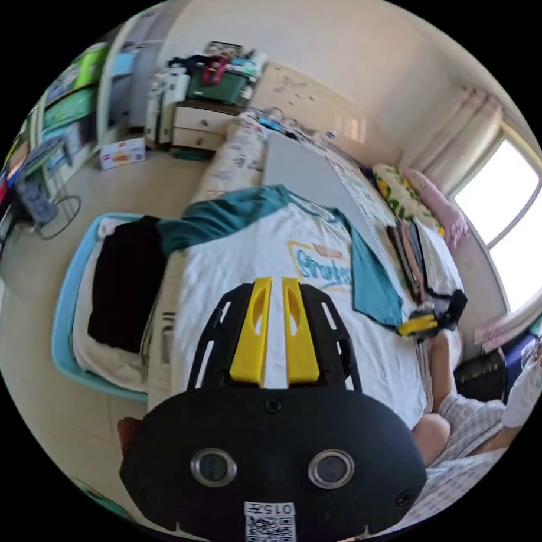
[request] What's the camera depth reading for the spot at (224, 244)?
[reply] 29.6cm
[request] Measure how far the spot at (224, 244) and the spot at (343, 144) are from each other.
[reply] 213.6cm
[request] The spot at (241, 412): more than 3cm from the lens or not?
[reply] yep
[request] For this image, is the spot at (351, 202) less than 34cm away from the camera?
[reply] nope
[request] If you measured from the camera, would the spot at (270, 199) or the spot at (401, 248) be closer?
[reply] the spot at (270, 199)
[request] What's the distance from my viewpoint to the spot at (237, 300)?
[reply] 9.6cm
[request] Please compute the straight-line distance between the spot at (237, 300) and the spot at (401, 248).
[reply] 81.9cm
